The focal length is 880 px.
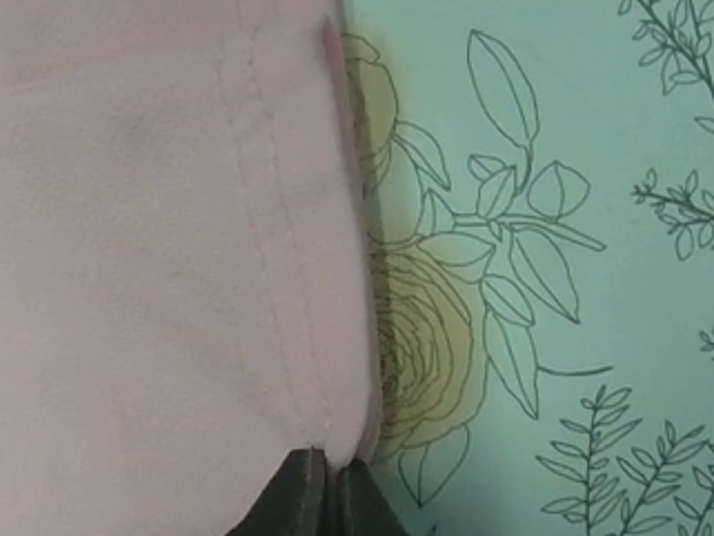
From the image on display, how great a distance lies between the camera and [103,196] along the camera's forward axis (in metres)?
0.15

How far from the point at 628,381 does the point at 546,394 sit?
0.01m

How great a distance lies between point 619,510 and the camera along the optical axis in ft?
0.47

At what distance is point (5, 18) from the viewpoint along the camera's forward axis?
15.6 cm

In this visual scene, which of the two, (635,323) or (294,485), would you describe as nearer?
(294,485)

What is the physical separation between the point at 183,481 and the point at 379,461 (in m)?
0.04

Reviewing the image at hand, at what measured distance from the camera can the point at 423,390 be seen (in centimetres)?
14.9

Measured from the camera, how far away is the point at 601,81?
145mm

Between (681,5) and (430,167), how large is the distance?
0.152 ft

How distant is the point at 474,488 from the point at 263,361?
0.04 m

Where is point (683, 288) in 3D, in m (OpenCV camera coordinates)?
(0.053, 0.003, 0.143)

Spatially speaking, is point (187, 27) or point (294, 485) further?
point (187, 27)

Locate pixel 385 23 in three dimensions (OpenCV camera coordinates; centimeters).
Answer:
(0.5, -4.0, 15.0)

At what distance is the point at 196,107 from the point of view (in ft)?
0.49

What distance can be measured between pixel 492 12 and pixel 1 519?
0.406 feet

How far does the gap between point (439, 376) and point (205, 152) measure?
0.180ft

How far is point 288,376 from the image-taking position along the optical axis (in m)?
0.15

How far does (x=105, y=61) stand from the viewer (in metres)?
0.15

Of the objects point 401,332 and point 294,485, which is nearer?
point 294,485

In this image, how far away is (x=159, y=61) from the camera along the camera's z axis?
0.15m

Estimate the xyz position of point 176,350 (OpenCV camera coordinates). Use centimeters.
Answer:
(-3.1, 1.4, 15.1)
